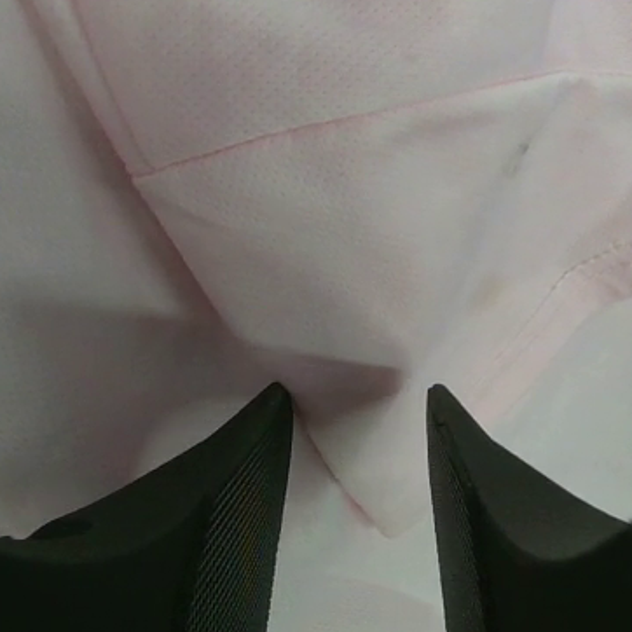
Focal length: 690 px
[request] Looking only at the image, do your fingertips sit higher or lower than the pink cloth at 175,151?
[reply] In the image, the fingertips appear lower than the pink cloth at 175,151.
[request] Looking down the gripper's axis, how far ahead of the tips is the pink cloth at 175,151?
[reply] Looks like 0.019 m.
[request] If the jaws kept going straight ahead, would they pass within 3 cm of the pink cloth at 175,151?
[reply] no
